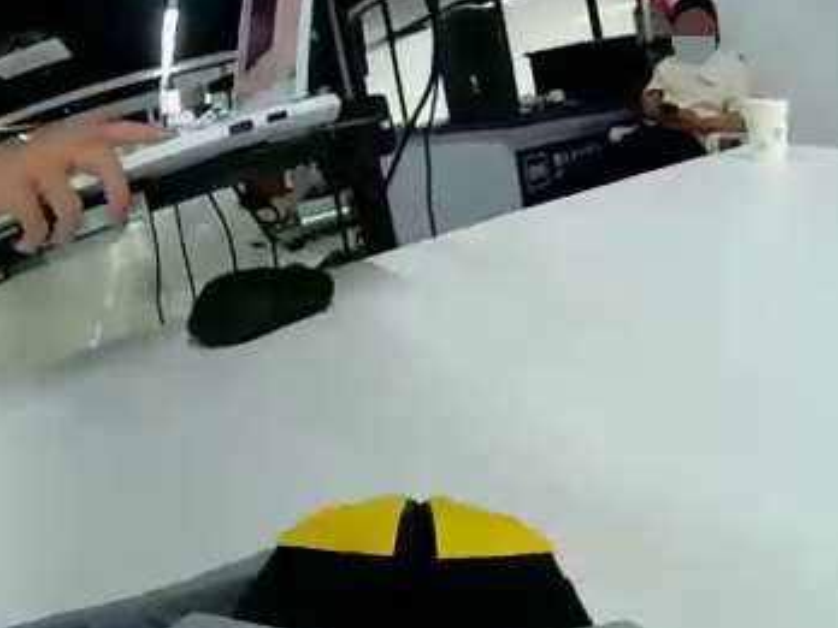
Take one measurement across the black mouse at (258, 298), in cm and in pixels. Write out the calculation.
Real span: about 9.9 cm
Endpoints: (189, 327), (325, 272)
Span in pixels = sqrt((325 - 189)^2 + (327 - 272)^2) = 147 px
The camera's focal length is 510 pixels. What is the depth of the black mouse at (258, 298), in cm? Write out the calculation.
Distance = focal length * real span / span in pixels = 510 * 9.9 / 147 = 34.3 cm
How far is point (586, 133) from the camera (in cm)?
206.7
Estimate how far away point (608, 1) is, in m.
3.09
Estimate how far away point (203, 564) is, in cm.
12.9
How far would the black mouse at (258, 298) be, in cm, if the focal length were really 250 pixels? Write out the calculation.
Distance = focal length * real span / span in pixels = 250 * 9.9 / 147 = 16.8 cm
